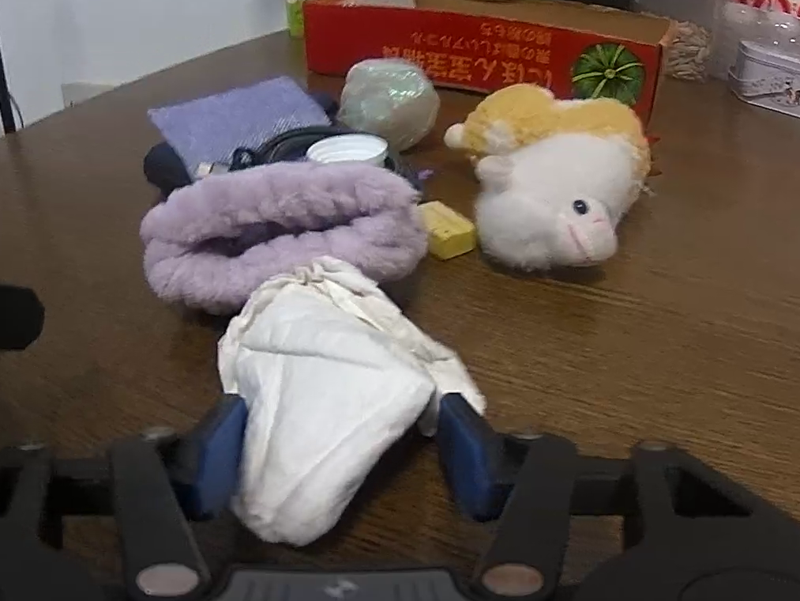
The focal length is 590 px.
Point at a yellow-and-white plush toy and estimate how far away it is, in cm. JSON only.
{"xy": [562, 171], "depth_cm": 23.2}
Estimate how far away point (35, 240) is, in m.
0.291
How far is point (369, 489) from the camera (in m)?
0.158
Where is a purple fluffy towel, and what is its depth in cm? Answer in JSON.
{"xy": [224, 232], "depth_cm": 20.4}
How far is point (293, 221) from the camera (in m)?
0.201
